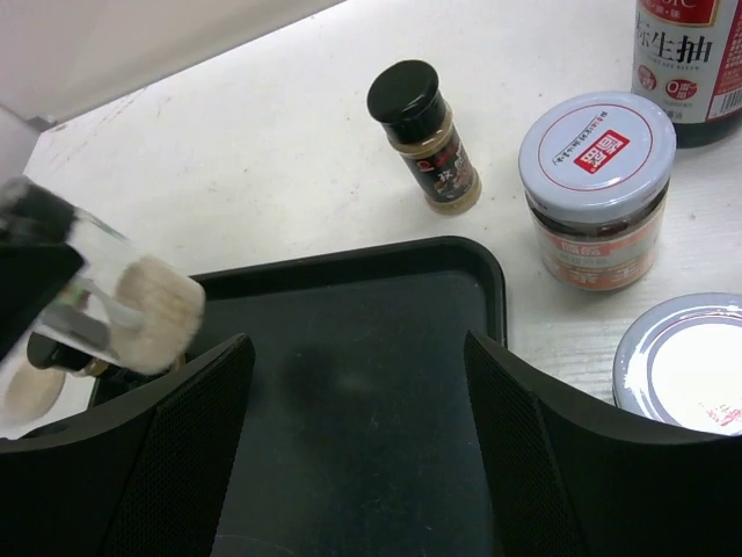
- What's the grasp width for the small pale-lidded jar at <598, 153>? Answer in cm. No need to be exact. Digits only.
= 6
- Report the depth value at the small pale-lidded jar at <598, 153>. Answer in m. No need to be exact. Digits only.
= 0.19
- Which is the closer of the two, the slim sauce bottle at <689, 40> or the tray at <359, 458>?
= slim sauce bottle
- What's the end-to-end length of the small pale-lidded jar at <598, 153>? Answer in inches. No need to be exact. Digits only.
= 4
